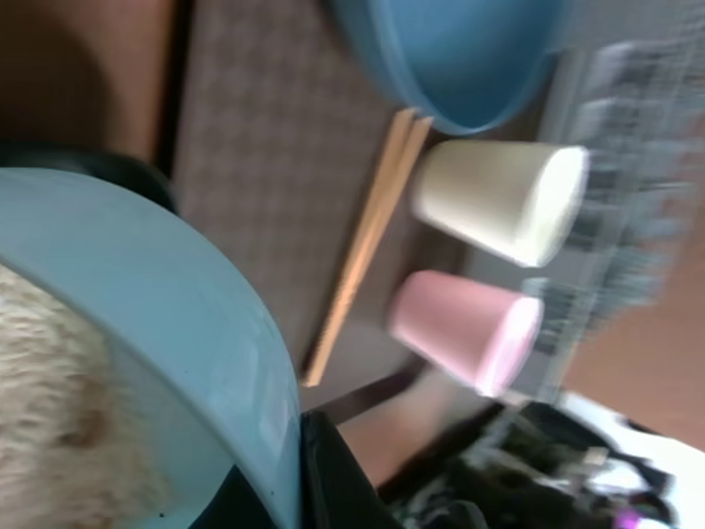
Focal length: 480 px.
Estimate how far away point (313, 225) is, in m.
0.27
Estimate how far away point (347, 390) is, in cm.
36.3
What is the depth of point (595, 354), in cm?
96.4
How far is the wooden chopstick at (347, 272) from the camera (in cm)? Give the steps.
True span ≈ 16.8 cm
Opposite edges: (307, 365), (412, 123)
Apparent span = sqrt((412 - 307)^2 + (365 - 123)^2) = 264 px
Distance = focal length * true span / apparent span = 480 * 16.8 / 264 = 30.5 cm
